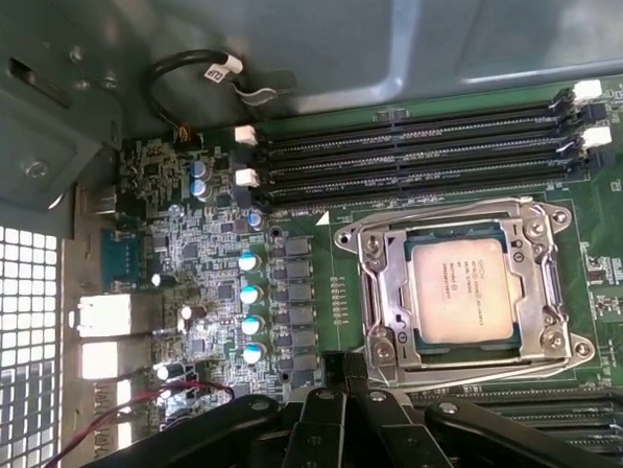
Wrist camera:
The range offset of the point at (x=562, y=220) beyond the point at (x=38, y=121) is 5 centimeters.
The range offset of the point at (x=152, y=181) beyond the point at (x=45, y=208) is 5 centimeters.
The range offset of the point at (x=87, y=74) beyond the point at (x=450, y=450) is 5 centimeters.
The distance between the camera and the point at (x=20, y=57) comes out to 12 centimeters.
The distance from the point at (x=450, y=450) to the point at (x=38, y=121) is 16 centimeters.
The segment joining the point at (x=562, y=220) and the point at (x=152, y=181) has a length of 19 centimeters.
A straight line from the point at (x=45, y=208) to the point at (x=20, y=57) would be 6 centimeters long.
